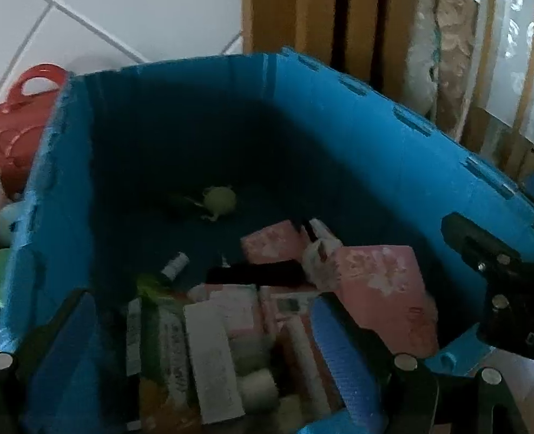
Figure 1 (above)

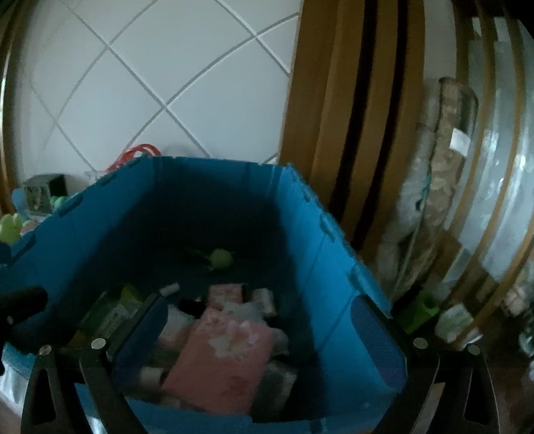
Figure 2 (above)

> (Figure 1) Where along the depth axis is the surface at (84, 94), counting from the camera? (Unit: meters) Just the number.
0.423
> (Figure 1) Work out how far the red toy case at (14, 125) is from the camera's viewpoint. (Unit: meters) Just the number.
0.491
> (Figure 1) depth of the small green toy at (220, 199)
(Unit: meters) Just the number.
0.597
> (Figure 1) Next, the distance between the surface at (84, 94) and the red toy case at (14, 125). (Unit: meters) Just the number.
0.220
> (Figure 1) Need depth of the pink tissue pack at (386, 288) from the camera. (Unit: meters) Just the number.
0.274
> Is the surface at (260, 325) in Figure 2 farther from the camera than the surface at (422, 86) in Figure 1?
No
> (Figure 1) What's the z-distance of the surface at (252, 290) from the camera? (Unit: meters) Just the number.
0.399
